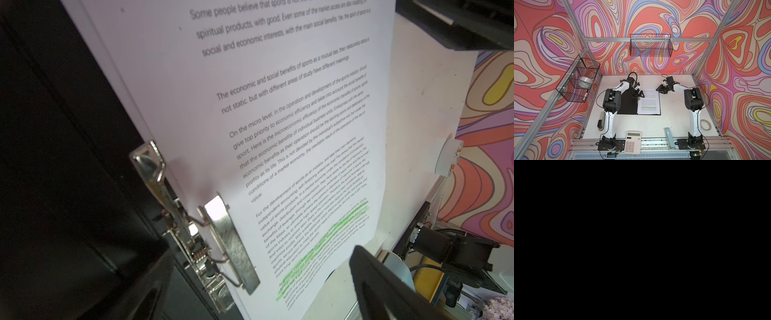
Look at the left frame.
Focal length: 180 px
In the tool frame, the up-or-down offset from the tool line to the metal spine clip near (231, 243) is 1.1 cm up.
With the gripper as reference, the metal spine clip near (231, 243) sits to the left.
